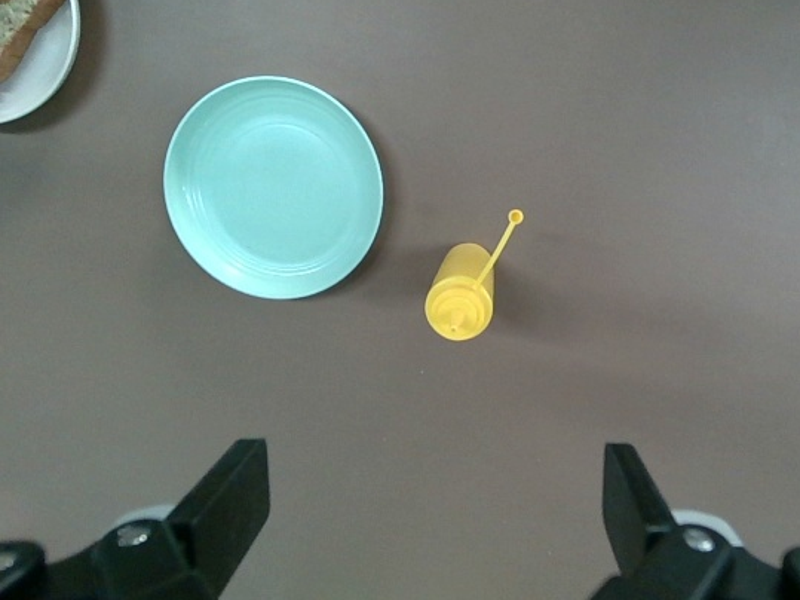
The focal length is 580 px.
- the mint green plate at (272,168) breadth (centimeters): 19.6
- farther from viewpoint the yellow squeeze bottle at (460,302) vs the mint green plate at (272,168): mint green plate
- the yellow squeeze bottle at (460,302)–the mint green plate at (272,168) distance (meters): 0.246
